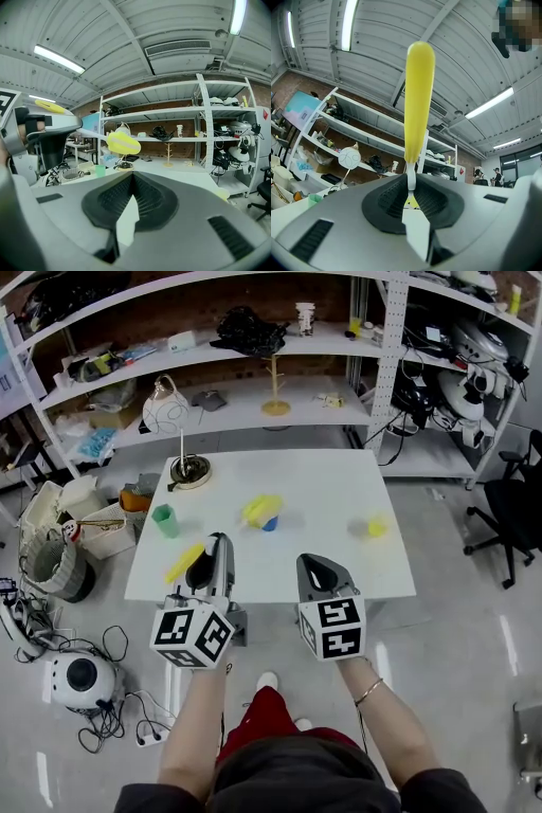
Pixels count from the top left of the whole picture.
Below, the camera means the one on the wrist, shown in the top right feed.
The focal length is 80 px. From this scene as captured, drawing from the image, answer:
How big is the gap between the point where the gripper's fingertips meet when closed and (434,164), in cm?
202.1

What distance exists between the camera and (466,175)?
9.143 feet

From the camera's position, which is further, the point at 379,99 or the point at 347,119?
the point at 379,99

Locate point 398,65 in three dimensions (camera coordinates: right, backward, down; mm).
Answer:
(-177, -1401, -1519)

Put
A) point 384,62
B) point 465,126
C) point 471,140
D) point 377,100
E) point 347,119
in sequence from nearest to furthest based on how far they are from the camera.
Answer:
point 347,119, point 384,62, point 377,100, point 465,126, point 471,140

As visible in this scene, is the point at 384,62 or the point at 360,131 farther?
the point at 384,62

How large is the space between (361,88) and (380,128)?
1.590 meters

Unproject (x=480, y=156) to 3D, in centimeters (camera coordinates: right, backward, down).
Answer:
(409.6, -338.0, 114.7)

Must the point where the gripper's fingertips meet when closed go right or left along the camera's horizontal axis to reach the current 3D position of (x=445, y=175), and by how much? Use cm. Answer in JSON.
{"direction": "right", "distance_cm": 82.4}

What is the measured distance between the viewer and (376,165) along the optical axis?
3.462 ft

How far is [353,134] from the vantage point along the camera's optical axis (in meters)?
1.391

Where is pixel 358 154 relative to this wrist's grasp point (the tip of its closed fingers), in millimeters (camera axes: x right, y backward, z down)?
(-311, -340, 65)

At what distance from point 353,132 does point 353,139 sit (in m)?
0.427

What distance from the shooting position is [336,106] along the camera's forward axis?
3.569 ft

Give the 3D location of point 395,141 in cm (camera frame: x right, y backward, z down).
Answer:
(-28.7, -200.5, 14.1)

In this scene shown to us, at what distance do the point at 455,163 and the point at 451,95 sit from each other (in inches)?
67.27

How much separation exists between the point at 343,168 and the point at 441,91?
282.1cm

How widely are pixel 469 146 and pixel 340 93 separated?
16.415 feet

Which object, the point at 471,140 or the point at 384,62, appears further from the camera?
the point at 471,140

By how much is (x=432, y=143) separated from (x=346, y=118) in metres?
1.776

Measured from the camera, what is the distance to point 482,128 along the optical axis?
89.90 inches

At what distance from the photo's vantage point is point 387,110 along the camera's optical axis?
7.268 ft

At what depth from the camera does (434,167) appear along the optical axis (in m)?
2.198

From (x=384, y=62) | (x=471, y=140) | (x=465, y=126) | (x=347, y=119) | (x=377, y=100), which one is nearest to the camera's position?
(x=347, y=119)

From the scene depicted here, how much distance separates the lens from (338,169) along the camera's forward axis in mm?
1305

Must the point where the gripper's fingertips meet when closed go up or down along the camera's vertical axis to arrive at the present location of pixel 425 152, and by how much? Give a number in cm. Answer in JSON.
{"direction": "down", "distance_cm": 29.9}

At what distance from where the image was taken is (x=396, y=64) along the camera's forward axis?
1.392 m
